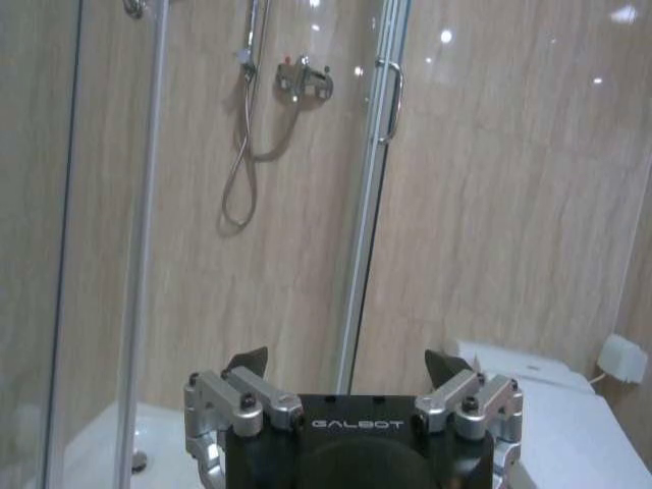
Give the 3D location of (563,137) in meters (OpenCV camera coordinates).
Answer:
(0.922, -0.326, 1.338)

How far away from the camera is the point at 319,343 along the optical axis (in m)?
1.33

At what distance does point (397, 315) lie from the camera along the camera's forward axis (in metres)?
1.35

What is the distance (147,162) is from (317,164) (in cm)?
78.5

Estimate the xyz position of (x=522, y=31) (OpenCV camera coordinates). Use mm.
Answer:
(732, -625, 1299)

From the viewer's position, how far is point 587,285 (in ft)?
4.54

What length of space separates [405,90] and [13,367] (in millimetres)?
1336

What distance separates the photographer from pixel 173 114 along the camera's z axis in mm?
1242

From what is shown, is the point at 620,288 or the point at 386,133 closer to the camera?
the point at 386,133

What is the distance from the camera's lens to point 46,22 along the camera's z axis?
79.4cm

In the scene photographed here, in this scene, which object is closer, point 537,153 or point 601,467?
point 601,467

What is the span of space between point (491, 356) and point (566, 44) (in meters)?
0.96

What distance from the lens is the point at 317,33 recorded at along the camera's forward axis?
49.74 inches

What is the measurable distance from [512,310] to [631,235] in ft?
1.76

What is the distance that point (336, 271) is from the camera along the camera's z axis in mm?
1311

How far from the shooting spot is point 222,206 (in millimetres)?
1280

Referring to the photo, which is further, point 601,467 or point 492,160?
point 492,160

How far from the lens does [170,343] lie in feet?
4.30

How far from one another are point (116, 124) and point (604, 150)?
6.019 ft

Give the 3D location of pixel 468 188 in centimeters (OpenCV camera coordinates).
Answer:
(53.6, -17.0, 133.2)

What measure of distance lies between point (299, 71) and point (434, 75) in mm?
525
